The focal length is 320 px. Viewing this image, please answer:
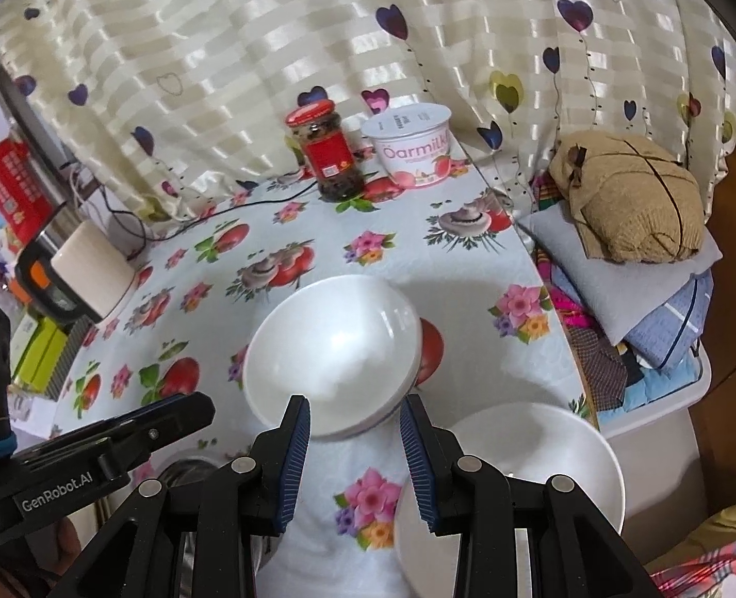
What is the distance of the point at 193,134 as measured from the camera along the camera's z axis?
0.410 m

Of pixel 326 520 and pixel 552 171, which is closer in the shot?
pixel 326 520

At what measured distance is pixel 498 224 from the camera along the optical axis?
29.3 cm

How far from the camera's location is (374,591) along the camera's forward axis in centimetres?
13.3

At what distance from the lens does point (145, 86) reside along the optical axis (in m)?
0.315

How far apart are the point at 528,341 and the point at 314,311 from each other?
6.15 inches

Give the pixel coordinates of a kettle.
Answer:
(79,280)

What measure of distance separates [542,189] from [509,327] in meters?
0.449

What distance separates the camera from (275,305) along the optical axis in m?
0.323

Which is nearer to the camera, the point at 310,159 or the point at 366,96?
the point at 310,159

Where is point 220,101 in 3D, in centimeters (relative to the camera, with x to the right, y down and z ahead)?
(-23.2, -32.7, 40.2)

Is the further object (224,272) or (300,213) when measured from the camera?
(300,213)

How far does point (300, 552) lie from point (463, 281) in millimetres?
249

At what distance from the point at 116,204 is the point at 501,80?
2.405 feet

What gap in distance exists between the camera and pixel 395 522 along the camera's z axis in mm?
116

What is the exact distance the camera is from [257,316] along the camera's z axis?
0.321 meters

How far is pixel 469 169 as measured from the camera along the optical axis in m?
0.377

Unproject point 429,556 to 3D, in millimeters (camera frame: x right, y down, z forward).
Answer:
(31, 118, 109)
